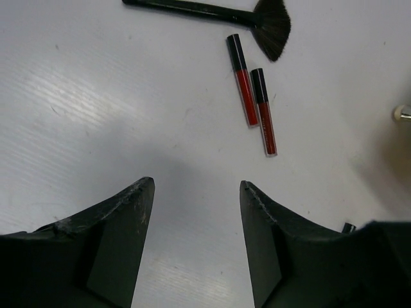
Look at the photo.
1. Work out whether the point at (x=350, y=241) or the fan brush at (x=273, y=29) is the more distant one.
The fan brush at (x=273, y=29)
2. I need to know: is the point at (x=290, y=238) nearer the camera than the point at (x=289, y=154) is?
Yep
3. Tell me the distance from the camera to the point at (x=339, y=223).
14.3 inches
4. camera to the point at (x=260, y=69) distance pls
11.1 inches
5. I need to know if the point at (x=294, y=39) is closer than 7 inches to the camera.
Nope
